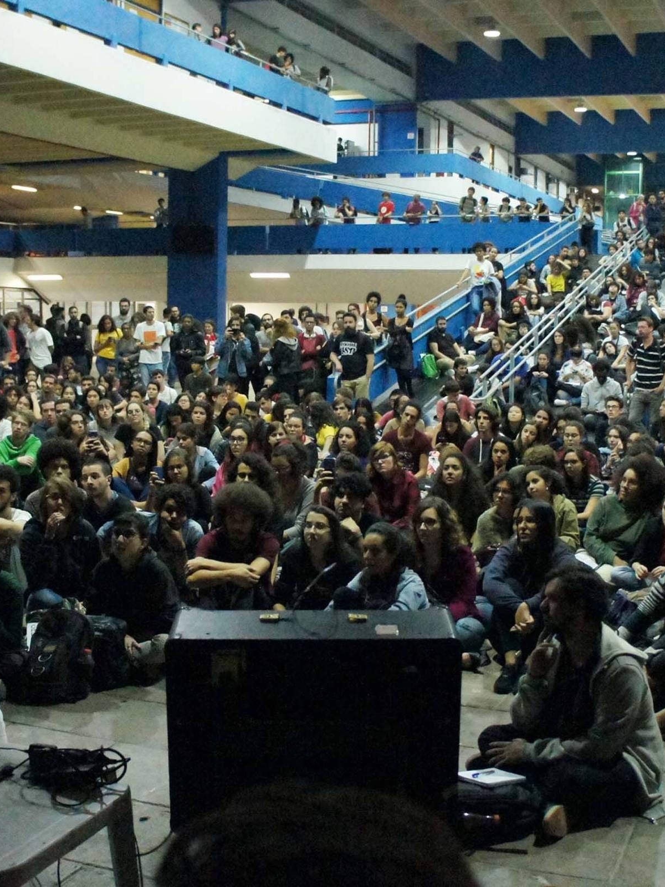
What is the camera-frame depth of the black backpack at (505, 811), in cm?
407.8
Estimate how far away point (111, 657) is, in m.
5.711
